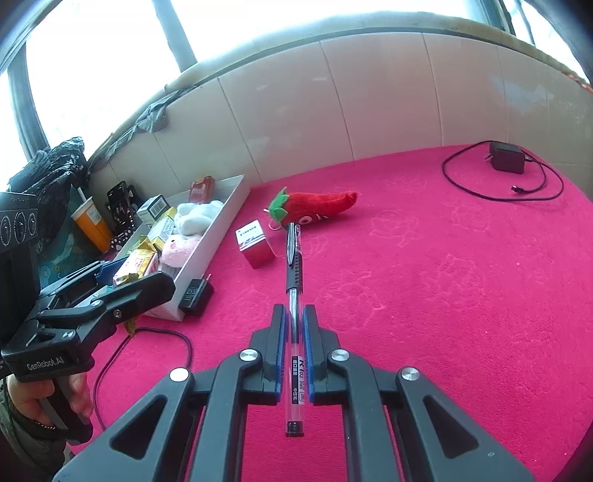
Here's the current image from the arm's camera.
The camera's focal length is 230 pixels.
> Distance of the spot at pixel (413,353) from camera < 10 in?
yes
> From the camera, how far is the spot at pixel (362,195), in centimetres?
roughly 32.1 cm
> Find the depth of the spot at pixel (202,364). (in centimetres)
roughly 19.8 cm
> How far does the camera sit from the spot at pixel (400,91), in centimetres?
roughly 30.7 cm
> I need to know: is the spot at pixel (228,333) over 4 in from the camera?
yes
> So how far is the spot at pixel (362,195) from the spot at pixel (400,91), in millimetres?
roughly 229 mm
